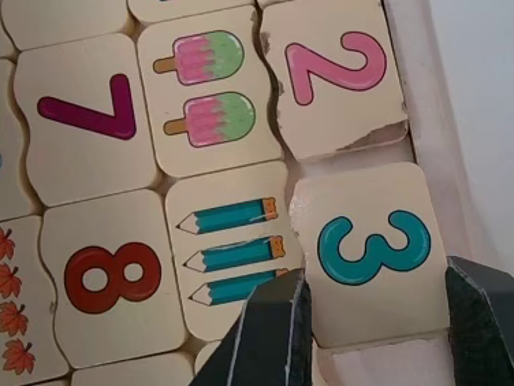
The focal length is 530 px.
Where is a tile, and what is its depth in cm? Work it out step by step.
Position in the image: (330, 58)
Opposite edges: (279, 84), (394, 61)
Size in pixels = sqrt((394 - 279)^2 + (84 - 61)^2) = 117 px
True size: about 2.6 cm
Depth = focal length * true size / size in pixels = 530 * 2.6 / 117 = 11.8 cm
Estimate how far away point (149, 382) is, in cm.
11.5
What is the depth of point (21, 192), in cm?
11.7
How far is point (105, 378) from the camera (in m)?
0.115
